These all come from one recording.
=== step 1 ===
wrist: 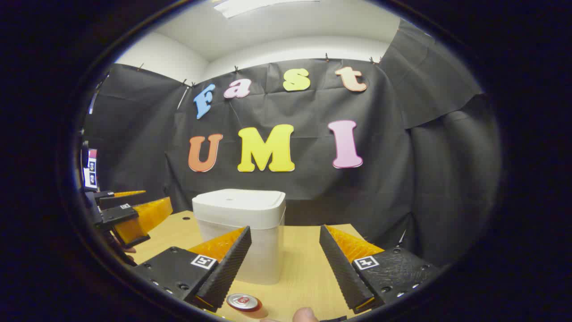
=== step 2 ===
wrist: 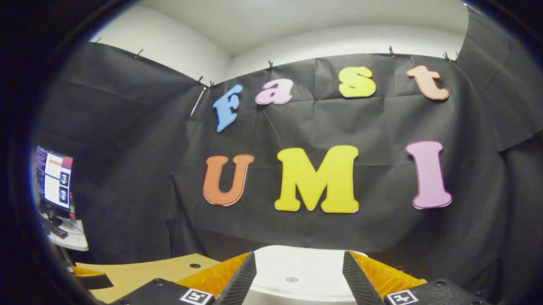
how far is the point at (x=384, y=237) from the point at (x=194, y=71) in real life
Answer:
Approx. 253.7 cm
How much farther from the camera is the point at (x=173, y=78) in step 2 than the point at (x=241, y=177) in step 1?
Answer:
37.2 cm
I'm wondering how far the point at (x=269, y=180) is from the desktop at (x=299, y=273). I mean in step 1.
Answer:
Approx. 58.8 cm
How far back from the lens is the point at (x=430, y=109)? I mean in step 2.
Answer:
Approx. 54.1 cm
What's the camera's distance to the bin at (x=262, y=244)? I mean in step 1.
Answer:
Approx. 24.8 cm
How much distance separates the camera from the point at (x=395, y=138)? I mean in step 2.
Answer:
Approx. 61.3 cm
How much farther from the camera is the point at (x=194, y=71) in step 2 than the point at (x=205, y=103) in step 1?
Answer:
94.3 cm
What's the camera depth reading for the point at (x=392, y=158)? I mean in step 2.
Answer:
Approx. 59.0 cm
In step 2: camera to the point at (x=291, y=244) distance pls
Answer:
Approx. 65.3 cm
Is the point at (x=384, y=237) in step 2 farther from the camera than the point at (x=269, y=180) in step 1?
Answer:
No
